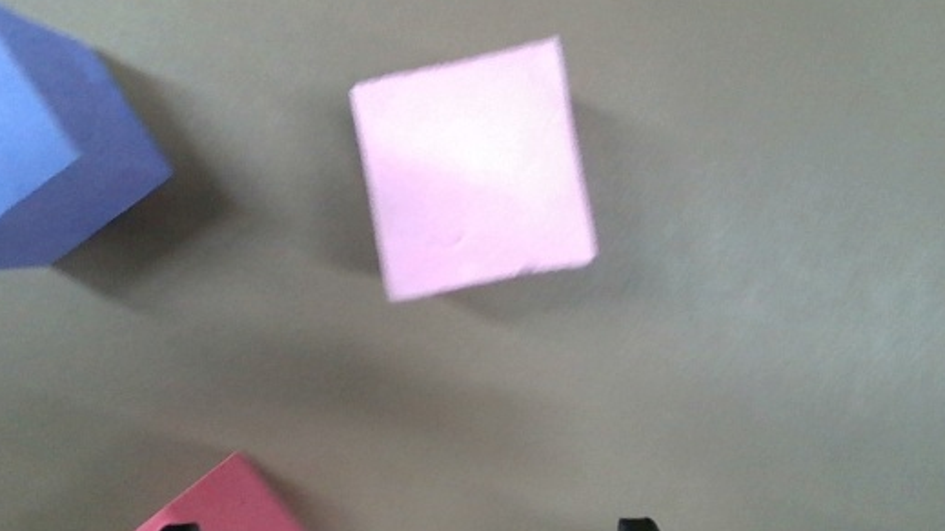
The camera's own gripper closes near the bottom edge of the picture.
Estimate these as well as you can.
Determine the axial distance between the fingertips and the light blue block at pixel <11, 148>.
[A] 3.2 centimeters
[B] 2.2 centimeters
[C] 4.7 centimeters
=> C
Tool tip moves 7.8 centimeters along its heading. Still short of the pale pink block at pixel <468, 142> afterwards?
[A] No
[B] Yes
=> A
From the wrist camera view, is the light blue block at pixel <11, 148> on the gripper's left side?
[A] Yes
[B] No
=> A
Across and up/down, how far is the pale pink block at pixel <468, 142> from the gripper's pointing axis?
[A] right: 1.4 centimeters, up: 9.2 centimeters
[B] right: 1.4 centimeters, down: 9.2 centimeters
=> A
